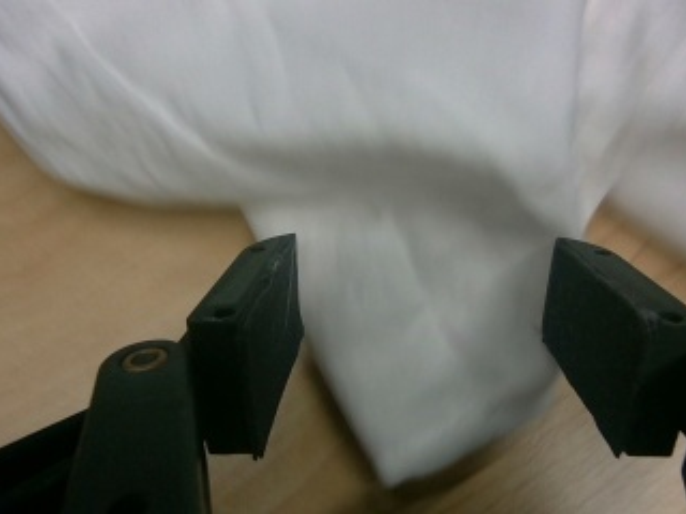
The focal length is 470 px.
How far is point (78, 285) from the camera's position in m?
0.133

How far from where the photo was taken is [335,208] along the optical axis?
12.3cm

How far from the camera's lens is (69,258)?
0.136m

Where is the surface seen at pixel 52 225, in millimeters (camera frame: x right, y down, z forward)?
(-83, -9, 141)

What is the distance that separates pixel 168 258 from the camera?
0.129m

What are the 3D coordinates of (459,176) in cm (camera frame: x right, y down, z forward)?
(3.2, -2.2, 12.5)

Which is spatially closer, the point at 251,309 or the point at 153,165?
the point at 251,309

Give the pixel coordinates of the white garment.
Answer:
(421, 354)

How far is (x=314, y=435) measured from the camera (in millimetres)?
106

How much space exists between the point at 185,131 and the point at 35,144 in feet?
0.156

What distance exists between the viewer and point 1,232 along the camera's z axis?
14.0cm

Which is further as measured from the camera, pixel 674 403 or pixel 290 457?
pixel 290 457

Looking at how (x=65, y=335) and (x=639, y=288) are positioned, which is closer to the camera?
(x=639, y=288)

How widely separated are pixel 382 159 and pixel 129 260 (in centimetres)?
7.6

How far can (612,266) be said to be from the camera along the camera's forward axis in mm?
83

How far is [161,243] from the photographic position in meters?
0.125

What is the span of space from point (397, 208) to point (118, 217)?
75mm
